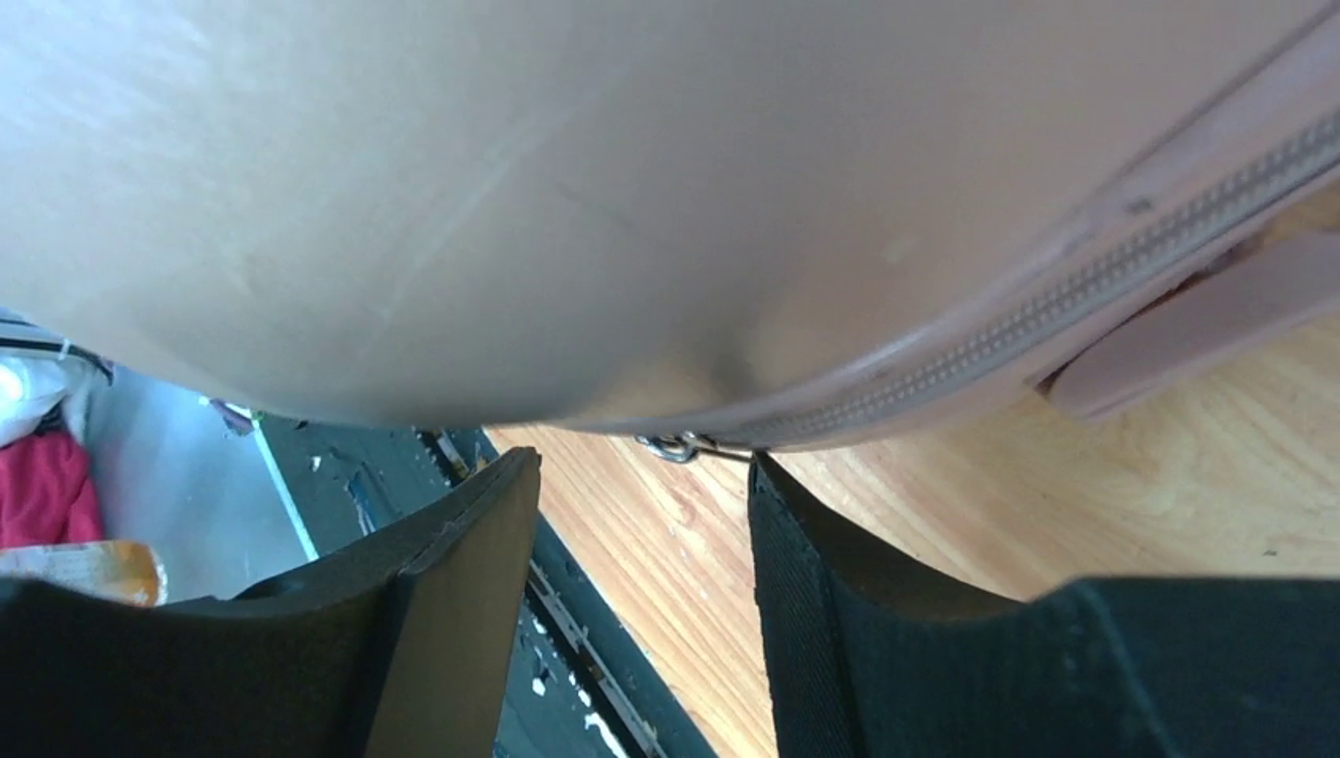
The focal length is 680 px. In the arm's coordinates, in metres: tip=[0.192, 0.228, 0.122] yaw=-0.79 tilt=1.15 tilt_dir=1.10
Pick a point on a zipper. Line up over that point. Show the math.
Zipper: at (1106, 269)
Where the gripper would land: (636, 464)
Error right in the picture ≈ 0.090 m
Error up in the picture ≈ 0.023 m
Picture right, in the arm's axes = (cos(yaw), sin(yaw)) = (cos(-0.79), sin(-0.79)) = (0.704, -0.710)
Picture up, in the arm's axes = (-sin(yaw), cos(yaw)) = (0.710, 0.704)
Move = error right × picture right + error up × picture up = 0.090 × (0.704, -0.710) + 0.023 × (0.710, 0.704) = (0.080, -0.048) m
New position = tip + move = (0.192, 0.228) + (0.080, -0.048) = (0.272, 0.180) m
Distance to move = √(0.080² + (-0.048)²) = 0.093 m
Lined up to begin with (within 0.02 m)? 0.093 ≥ 0.02, so no
